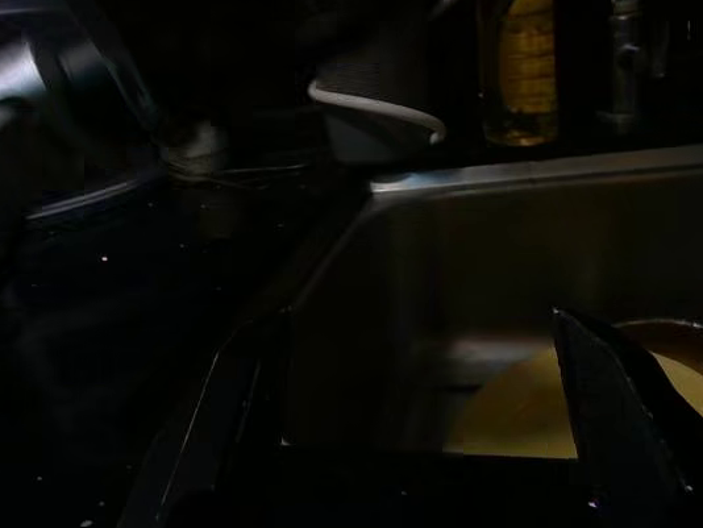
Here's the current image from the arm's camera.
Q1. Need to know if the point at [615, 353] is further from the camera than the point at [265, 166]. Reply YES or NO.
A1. NO

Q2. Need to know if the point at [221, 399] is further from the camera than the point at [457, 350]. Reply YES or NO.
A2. NO

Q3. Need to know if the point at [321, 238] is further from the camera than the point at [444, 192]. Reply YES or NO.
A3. NO

